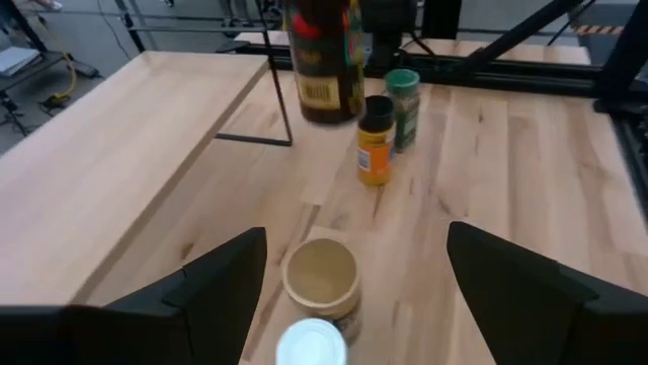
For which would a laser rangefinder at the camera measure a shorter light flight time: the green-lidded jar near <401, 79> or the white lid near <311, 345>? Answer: the white lid
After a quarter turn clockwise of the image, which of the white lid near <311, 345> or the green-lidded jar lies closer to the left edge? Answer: the white lid
